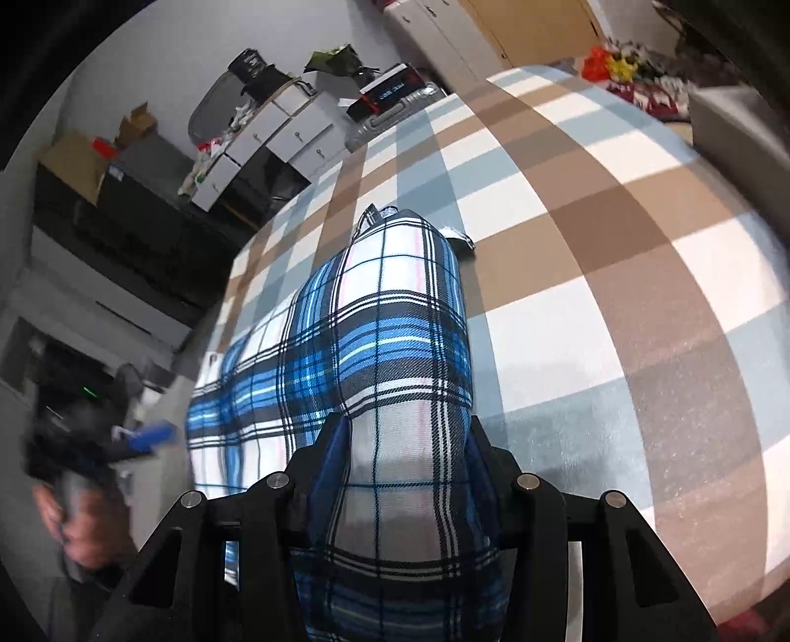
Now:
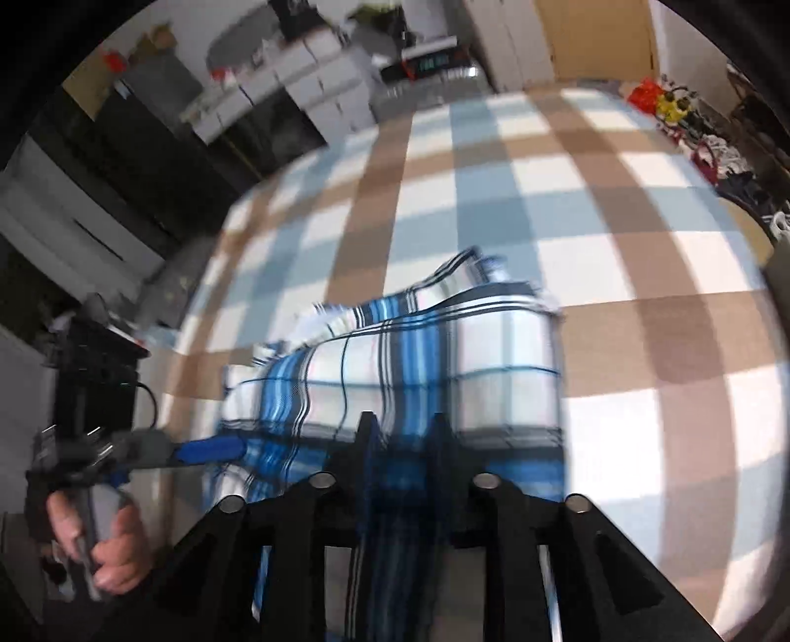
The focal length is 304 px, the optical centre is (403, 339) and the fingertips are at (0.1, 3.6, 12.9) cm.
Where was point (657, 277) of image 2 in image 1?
[570, 187]
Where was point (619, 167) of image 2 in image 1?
[535, 117]
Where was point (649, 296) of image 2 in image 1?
[561, 204]
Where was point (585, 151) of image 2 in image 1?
[503, 117]
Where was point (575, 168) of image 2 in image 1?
[493, 133]
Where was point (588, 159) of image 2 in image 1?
[505, 122]
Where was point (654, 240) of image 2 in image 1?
[564, 160]
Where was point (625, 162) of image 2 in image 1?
[540, 111]
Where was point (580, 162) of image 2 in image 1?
[497, 127]
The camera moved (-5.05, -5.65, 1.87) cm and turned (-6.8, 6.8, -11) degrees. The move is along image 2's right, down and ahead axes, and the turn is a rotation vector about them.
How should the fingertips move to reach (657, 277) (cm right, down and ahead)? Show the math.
Same point in image 1: (570, 187)
Lens distortion: too large to triangulate
Depth by eye: about 13.7 cm
Right of the camera: about 15.9 cm
Down from the camera: about -3.9 cm
From the fingertips = (right, down, depth) - fingertips = (15.9, -3.9, 13.7) - (0.1, 3.6, 12.9) = (15.8, -7.5, 0.8) cm
Between the fingers? no
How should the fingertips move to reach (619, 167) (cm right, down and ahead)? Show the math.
Same point in image 1: (535, 117)
Lens distortion: too large to triangulate
Depth by eye: about 17.1 cm
Right of the camera: about 17.7 cm
Down from the camera: about -14.1 cm
From the fingertips = (right, down, depth) - fingertips = (17.7, -14.1, 17.1) - (0.1, 3.6, 12.9) = (17.6, -17.7, 4.2) cm
Between the fingers? no
